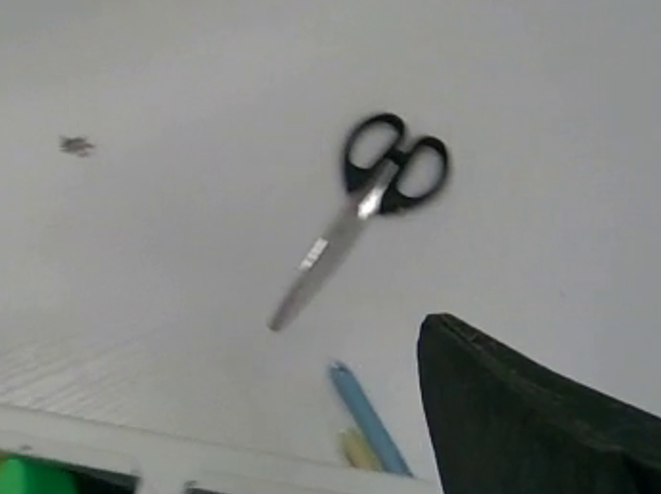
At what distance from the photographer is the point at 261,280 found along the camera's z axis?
430 millimetres

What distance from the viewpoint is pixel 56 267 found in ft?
1.368

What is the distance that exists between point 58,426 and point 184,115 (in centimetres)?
25.9

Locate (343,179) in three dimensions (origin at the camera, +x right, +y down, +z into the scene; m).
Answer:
(0.007, -0.041, 0.462)

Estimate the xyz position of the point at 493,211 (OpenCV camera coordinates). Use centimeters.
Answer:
(9.5, -2.1, 46.7)

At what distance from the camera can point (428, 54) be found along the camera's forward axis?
0.512 meters

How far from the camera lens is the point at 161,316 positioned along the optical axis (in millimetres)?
413

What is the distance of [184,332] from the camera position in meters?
0.411

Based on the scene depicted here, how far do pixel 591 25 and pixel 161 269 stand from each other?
0.337 meters

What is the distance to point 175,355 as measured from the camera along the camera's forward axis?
1.329ft

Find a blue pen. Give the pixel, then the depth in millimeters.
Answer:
[370, 418], 400 millimeters

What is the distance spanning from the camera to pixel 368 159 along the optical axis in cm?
47.1

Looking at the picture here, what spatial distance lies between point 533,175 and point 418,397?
0.161 meters

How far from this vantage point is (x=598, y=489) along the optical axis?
0.085 meters

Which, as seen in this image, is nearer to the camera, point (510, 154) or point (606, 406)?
point (606, 406)

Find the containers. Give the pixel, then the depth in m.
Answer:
[184,452], 0.260 m

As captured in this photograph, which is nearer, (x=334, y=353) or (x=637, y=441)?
(x=637, y=441)

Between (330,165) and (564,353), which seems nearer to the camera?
(564,353)

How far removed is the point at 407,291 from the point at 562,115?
0.164 meters
